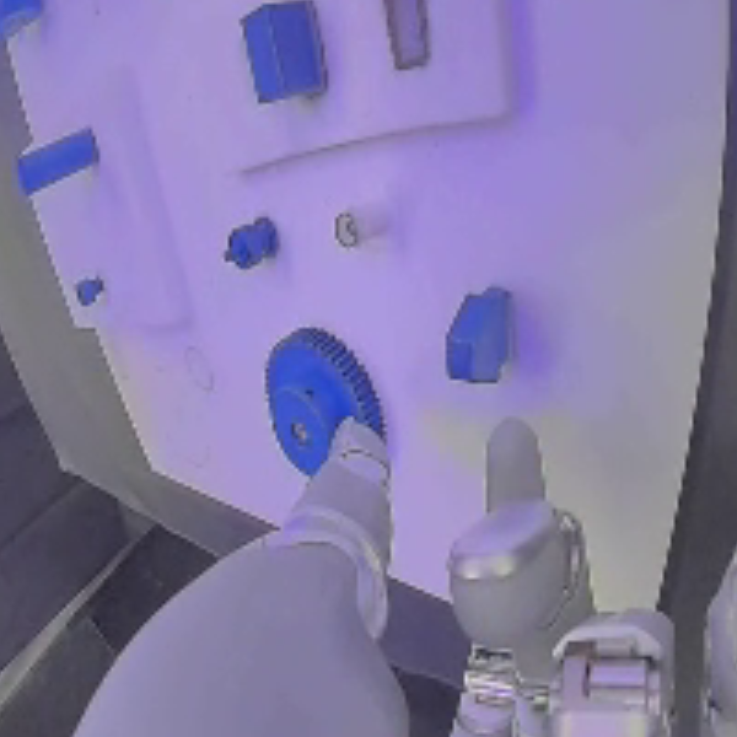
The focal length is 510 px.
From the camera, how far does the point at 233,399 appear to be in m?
0.272

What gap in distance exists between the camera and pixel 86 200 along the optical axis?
10.36 inches

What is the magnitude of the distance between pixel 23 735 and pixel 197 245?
1.018m

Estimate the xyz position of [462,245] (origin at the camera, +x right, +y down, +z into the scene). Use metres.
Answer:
(0.027, -0.031, 0.151)

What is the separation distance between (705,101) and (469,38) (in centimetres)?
5.6

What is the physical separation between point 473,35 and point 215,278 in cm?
15.6

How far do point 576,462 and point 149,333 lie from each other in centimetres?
26.0

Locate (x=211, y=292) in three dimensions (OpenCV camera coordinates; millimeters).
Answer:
(-76, -32, 244)

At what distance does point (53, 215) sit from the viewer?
0.972 ft

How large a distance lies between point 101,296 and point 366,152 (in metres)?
0.210

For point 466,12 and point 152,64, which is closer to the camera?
point 466,12

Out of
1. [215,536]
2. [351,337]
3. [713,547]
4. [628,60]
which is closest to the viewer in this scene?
[628,60]

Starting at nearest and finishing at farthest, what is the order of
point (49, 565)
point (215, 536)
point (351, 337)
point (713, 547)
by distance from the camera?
point (713, 547), point (351, 337), point (215, 536), point (49, 565)

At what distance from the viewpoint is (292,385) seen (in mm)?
205

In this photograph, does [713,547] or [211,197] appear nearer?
[713,547]

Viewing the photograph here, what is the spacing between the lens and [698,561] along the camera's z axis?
13.2 cm

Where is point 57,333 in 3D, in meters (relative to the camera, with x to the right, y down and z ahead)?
(-0.296, -0.044, 0.440)

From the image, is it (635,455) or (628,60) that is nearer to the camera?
(628,60)

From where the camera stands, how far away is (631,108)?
0.107 m

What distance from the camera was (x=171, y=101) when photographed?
0.206m

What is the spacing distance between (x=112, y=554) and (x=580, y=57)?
1.506m

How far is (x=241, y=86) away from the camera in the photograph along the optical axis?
174mm

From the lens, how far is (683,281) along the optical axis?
0.111 meters
